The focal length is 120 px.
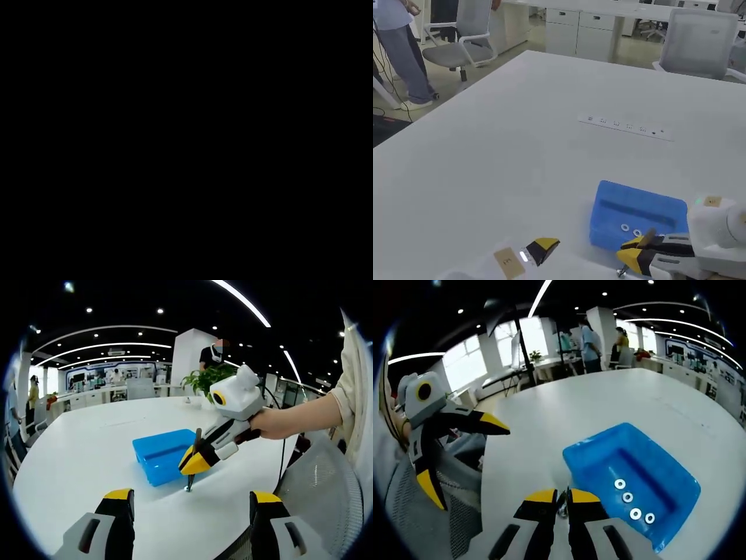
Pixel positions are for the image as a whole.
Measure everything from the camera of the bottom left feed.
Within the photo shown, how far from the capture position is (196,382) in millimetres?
757

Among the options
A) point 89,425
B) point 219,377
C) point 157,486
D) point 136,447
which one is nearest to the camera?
point 157,486

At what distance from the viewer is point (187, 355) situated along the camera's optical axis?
2.634m

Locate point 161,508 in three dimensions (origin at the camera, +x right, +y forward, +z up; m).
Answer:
(-0.055, 0.174, -0.131)

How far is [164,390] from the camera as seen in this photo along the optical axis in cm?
365.7

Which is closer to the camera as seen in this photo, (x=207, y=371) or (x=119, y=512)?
(x=119, y=512)

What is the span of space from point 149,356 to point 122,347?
4.201 feet

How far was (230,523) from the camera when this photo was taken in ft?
0.509

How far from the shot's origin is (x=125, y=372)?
12.912 feet

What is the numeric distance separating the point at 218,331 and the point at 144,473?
3713 mm

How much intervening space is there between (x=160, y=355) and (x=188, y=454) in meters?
5.347

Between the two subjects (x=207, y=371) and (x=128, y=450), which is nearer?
(x=128, y=450)

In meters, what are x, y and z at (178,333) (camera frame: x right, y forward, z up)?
(-0.458, 2.807, 2.930)

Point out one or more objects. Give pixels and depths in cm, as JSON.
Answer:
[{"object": "container", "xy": [160, 454], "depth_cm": 31.4}, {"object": "tweezers", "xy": [191, 481], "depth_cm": 21.1}]

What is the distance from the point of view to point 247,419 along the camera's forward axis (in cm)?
17.0

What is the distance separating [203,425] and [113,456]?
0.403m

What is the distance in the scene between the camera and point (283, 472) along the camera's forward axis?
0.278m

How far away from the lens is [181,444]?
357mm
